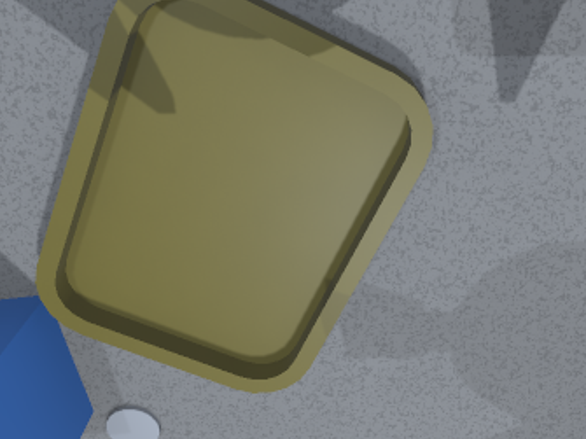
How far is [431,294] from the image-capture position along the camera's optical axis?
7.96 inches

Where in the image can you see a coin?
[133, 427]

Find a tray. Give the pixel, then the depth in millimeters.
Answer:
(226, 182), 187 millimeters

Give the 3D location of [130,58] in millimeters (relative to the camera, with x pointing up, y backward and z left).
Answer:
(42, -174, 42)

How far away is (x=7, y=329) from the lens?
0.195 meters

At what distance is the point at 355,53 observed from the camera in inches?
6.39

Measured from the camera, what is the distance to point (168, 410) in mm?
230

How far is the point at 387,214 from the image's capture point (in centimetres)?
17.9

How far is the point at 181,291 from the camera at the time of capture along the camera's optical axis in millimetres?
204

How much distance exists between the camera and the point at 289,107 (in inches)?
6.95

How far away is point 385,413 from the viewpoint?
0.738 ft
